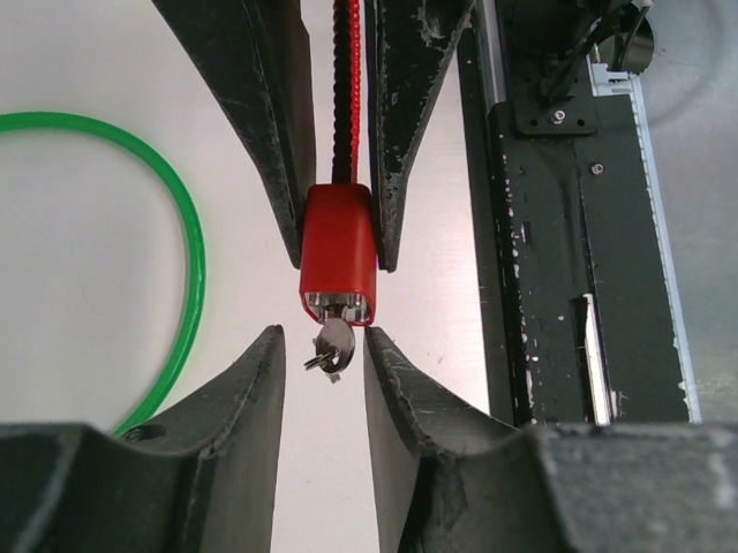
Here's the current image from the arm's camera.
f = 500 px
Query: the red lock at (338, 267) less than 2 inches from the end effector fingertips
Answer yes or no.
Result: yes
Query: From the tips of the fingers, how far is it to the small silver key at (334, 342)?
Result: 1.9 centimetres
